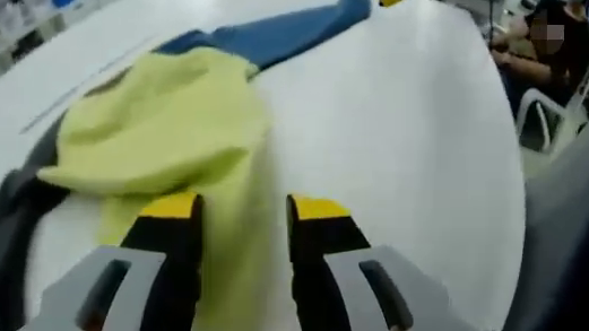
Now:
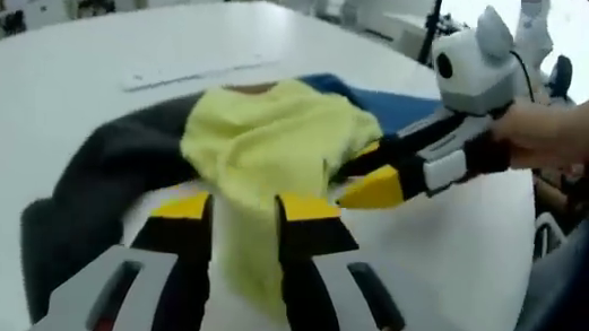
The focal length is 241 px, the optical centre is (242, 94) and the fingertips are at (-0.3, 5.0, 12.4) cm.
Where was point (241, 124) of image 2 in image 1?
[97, 127]
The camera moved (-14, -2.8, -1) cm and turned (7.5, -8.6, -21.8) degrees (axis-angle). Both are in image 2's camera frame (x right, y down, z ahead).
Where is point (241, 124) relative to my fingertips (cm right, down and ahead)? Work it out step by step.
Same point in image 1: (97, 127)
Lens distortion: too large to triangulate
Estimated depth: about 24.5 cm
Right of the camera = (x - centre x) * depth / focal length = (241 - 242) * 24.5 / 241 = -0.1 cm
Down from the camera = (y - centre y) * depth / focal length = (124 - 94) * 24.5 / 241 = 3.0 cm
Offset = (right, down, depth) - fingertips = (-0.1, 3.0, 24.5) - (-0.3, 5.0, 12.4) = (0.2, -2.0, 12.1) cm
Between the fingers? no
